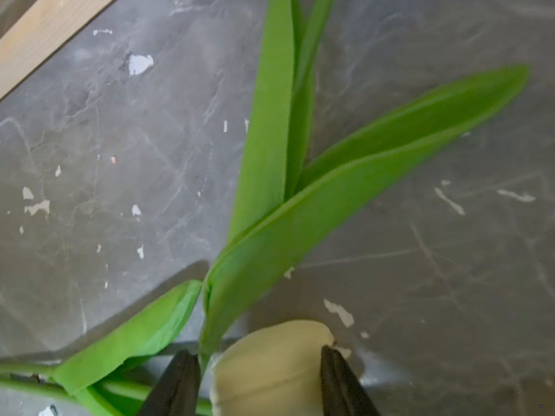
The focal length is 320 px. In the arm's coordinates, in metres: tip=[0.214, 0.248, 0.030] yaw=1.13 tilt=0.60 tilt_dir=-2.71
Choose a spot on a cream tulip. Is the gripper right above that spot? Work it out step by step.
Cream tulip: pixel (268, 391)
Spot straight below the gripper: (256, 363)
Gap right in the image ≈ 0.004 m
Gap up in the image ≈ -0.007 m
Image right, in the arm's axes = (cos(yaw), sin(yaw)) = (cos(1.13), sin(1.13)) = (0.427, 0.904)
Image up, in the arm's axes = (-sin(yaw), cos(yaw)) = (-0.904, 0.427)
Move = gap right × image right + gap up × image up = 0.004 × (0.427, 0.904) + (-0.007) × (-0.904, 0.427) = (0.008, 0.001) m
Target = tip + move = (0.214, 0.248) + (0.008, 0.001) = (0.222, 0.249) m
Length of the move = √(0.008² + 0.001²) = 0.008 m
Lined up (within 0.02 m)? 0.008 < 0.02, so yes
